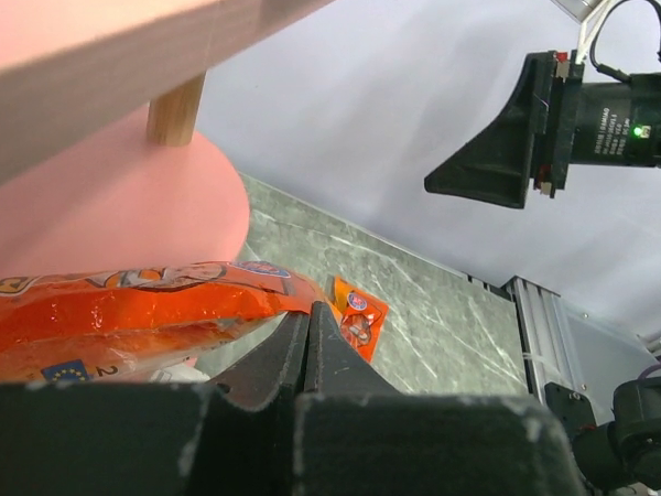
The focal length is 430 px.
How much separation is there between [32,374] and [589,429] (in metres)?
0.607

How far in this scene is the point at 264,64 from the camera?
547mm

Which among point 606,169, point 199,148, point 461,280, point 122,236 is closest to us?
point 122,236

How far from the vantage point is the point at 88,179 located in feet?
0.798

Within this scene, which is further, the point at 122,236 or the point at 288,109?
the point at 288,109

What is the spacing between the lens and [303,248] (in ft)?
1.836

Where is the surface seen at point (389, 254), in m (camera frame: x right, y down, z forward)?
(0.085, 0.009, 0.622)

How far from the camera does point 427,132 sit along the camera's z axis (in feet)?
1.877

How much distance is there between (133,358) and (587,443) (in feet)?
1.729

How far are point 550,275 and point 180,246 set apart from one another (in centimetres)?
63.7

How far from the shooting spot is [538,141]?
0.293 meters

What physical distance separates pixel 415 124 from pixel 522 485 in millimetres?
575

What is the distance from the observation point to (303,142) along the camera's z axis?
2.006 ft

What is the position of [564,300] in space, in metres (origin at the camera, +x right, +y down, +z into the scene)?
(0.395, 0.088, 0.721)

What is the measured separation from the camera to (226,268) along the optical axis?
6.06 inches

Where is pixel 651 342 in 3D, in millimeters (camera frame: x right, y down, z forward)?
(558, 164, 739)

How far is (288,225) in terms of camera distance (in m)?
0.576

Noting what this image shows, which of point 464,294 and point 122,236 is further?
point 464,294

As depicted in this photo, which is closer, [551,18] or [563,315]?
[551,18]

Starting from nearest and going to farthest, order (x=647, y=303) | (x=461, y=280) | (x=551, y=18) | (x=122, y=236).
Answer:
(x=122, y=236) < (x=551, y=18) < (x=461, y=280) < (x=647, y=303)

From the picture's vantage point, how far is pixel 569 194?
59.7 centimetres

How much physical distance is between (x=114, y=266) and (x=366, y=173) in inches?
18.03

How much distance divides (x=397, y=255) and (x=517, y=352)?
0.215 meters
